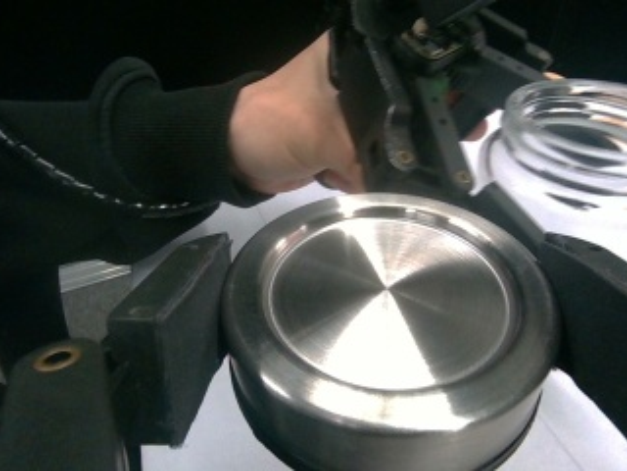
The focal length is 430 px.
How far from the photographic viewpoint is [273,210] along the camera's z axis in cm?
37.1

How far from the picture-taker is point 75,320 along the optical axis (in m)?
1.24

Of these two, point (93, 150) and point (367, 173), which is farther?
point (93, 150)

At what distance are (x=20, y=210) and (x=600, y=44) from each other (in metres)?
1.60

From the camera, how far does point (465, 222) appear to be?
9.6 cm

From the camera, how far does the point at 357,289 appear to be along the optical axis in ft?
0.28

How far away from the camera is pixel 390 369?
0.07 metres

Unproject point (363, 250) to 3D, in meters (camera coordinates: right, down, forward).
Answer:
(0.011, 0.003, 0.092)

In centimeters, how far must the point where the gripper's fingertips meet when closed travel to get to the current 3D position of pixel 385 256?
2.1

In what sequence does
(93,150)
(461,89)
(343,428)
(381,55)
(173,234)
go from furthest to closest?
(173,234), (93,150), (461,89), (381,55), (343,428)

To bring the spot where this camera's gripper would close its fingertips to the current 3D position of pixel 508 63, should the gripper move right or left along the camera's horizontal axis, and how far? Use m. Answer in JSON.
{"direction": "right", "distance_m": 0.069}

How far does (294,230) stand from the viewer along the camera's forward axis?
0.10 meters

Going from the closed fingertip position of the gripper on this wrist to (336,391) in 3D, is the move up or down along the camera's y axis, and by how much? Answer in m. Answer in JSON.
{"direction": "down", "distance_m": 0.019}

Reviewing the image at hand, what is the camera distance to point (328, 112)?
0.19 metres

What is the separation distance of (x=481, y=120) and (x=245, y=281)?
6.77 inches

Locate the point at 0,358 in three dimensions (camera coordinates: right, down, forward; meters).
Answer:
(-0.315, 0.124, 0.454)

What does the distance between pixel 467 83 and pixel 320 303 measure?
0.474 feet

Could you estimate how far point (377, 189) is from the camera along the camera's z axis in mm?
146

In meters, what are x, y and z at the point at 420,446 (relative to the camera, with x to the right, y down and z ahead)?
(0.016, 0.032, 0.064)

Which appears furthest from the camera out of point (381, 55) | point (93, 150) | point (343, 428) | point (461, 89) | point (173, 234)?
point (173, 234)

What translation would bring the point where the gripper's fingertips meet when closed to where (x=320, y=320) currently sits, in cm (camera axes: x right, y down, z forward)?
(-1.6, 1.0, -3.1)

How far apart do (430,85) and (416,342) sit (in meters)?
0.11

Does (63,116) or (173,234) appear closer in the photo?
(63,116)

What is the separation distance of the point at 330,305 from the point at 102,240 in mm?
251

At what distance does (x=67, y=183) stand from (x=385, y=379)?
239 mm

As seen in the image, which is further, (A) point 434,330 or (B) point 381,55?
(B) point 381,55

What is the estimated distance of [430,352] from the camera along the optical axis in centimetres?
7.3
